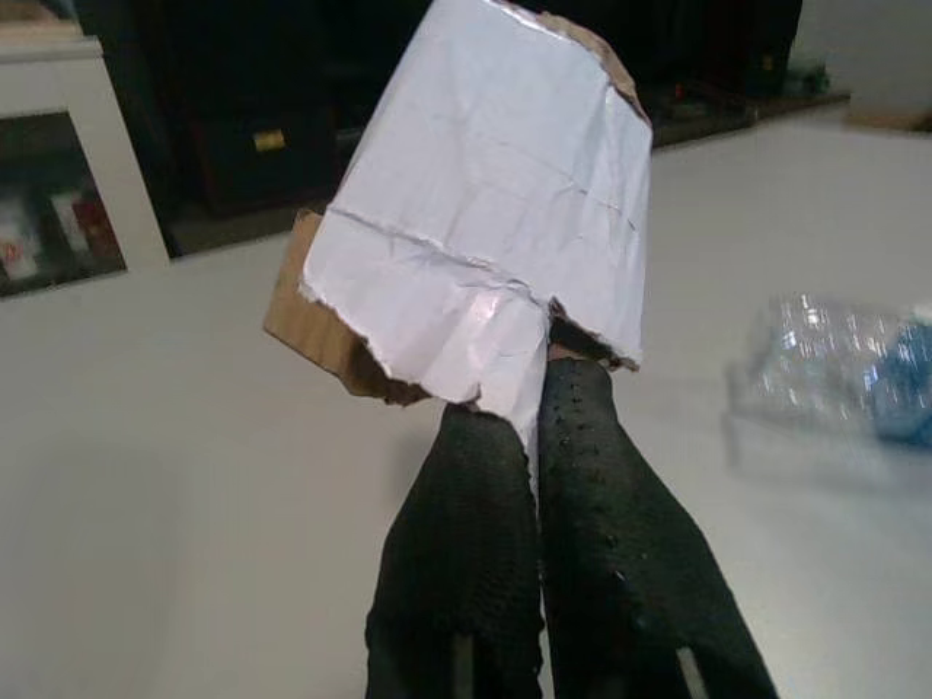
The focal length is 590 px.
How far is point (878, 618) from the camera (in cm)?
20.0
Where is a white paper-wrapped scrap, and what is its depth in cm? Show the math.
Location: (490, 203)
Opposite edges: (361, 143), (643, 290)
Apparent size = sqrt((643 - 361)^2 + (290 - 143)^2) = 318 px
Real size: about 6.1 cm
Depth = focal length * real size / apparent size = 590 * 6.1 / 318 = 11.3 cm
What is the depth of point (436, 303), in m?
0.09
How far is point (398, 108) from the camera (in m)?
0.11
